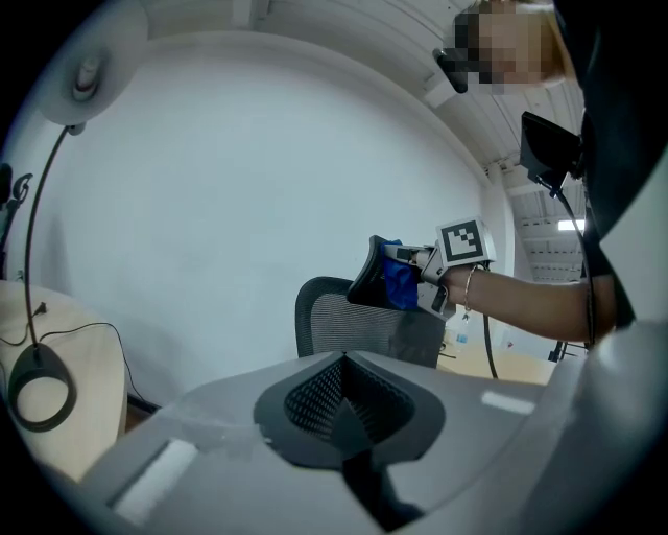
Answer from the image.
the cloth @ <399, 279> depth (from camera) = 283 mm
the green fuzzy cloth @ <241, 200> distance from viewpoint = can't see any green fuzzy cloth
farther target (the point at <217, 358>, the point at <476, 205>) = the point at <476, 205>
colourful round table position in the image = not in the image
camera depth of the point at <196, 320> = 514 mm
